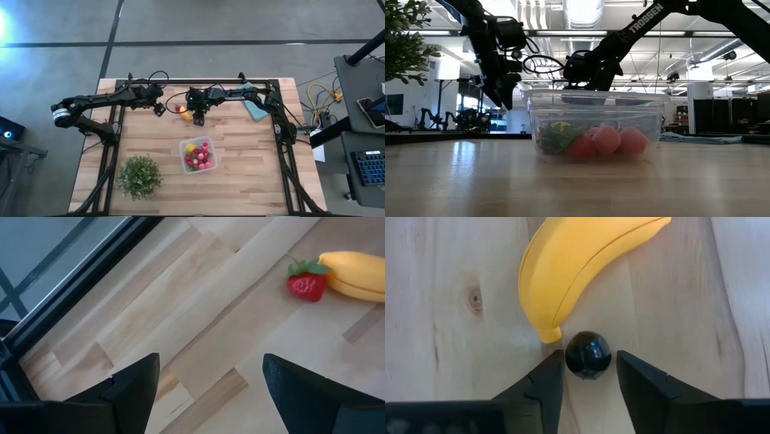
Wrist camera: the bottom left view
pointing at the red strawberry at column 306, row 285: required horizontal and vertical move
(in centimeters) 8.8 to the right / 3.2 up
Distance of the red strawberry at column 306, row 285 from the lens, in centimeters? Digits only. 17.0
